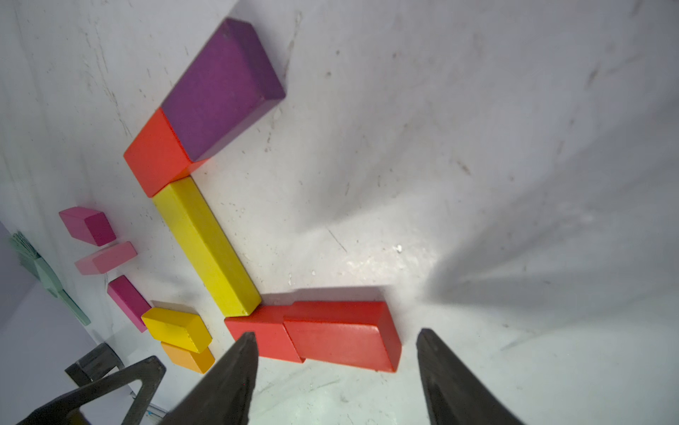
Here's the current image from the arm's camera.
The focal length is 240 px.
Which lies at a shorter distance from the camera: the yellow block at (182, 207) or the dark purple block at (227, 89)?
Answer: the dark purple block
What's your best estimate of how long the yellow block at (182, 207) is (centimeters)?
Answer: 8.8 cm
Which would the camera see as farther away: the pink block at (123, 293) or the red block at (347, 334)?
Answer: the pink block
